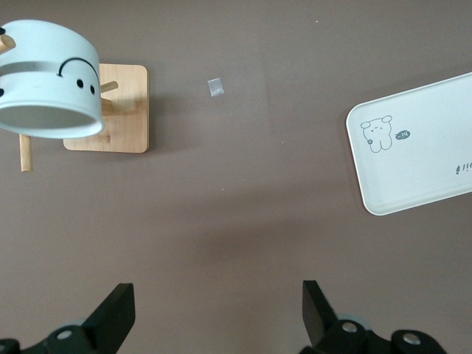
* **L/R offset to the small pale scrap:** left by 3.2 cm
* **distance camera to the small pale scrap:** 53.1 cm
